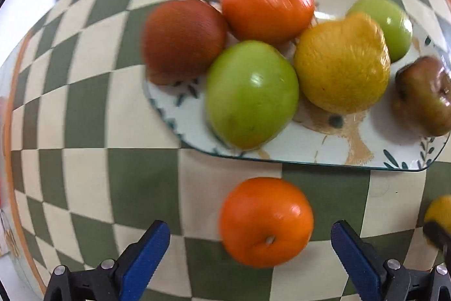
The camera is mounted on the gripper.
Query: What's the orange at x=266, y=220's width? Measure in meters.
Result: ~0.057m
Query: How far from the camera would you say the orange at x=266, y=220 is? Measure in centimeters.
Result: ~10.5cm
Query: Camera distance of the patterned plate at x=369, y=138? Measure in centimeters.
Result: ~13.3cm
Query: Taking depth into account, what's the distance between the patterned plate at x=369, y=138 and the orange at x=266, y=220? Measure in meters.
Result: ~0.101m
